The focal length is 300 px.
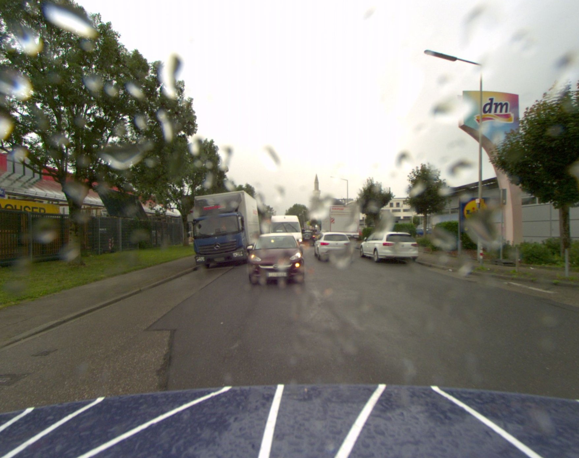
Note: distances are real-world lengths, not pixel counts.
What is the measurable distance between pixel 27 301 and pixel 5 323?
1.75 m

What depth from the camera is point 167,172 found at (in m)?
13.2

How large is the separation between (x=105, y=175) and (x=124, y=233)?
9332mm

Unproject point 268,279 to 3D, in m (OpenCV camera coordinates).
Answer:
(-0.63, 1.43, 8.42)

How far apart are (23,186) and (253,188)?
3661cm

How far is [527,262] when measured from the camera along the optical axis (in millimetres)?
11522

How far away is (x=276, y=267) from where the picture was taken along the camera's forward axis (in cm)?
863

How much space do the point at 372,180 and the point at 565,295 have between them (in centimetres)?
2884

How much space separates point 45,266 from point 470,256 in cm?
2022

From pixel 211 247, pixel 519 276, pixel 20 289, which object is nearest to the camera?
pixel 20 289

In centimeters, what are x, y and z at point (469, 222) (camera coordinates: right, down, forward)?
(913, -31, 1566)

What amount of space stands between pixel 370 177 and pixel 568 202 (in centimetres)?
2410

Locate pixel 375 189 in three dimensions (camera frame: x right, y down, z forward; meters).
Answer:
(9.77, -4.47, 35.00)

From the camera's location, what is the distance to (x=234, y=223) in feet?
48.4

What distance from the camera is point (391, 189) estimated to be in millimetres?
34752

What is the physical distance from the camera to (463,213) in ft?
51.5

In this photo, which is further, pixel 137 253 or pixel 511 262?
pixel 137 253

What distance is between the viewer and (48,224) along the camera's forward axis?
14621 mm

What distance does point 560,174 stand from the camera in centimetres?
1173

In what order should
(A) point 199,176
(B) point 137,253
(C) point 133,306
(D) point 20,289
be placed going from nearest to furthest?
(C) point 133,306
(D) point 20,289
(B) point 137,253
(A) point 199,176

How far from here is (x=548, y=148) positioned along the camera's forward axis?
1099 centimetres

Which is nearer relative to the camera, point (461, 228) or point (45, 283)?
point (45, 283)

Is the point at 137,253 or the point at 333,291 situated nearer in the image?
the point at 333,291
